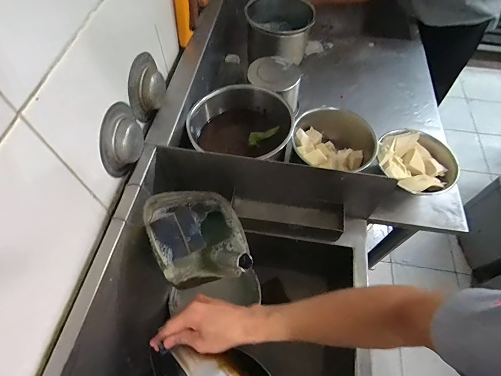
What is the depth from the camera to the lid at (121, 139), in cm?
43.0
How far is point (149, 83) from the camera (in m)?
0.471
